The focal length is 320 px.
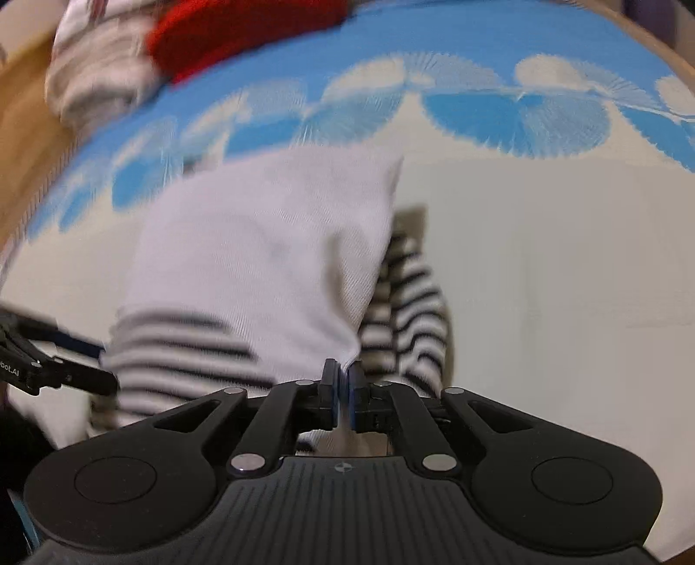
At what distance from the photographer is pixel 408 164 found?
0.312 metres

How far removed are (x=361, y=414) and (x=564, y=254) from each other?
22.6 cm

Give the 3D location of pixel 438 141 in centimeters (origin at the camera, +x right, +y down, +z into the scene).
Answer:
(10.2, -16.7, 32.1)

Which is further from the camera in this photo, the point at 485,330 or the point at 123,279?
the point at 123,279

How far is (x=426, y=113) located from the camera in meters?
0.355

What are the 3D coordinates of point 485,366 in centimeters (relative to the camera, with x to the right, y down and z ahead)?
(9.4, 5.0, 20.0)

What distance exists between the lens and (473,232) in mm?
252

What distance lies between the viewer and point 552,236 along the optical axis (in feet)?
0.754

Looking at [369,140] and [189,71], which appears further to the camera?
[189,71]

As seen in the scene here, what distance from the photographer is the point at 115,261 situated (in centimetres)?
38.6

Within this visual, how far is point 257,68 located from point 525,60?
59.6cm

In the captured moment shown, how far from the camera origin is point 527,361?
0.192 m

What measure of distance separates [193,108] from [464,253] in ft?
2.318

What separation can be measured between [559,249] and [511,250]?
0.144 feet

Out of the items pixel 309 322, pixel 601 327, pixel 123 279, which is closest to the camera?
pixel 309 322

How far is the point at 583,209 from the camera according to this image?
23.3cm

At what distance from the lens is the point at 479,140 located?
307 millimetres
